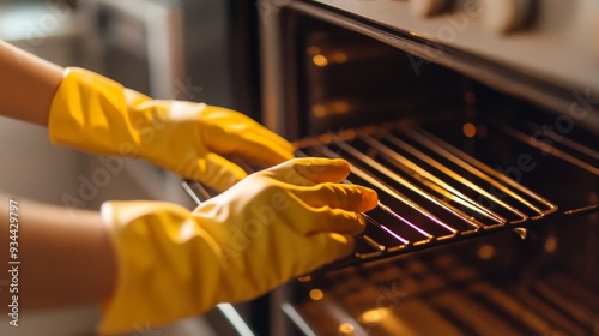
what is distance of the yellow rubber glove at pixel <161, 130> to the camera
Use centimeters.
110.7 cm

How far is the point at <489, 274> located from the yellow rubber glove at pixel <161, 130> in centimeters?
45.3 cm

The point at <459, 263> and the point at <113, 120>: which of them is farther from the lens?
The point at <459, 263>

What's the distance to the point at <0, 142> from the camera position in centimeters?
114.1 cm

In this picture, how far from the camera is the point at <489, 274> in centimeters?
130.5 cm

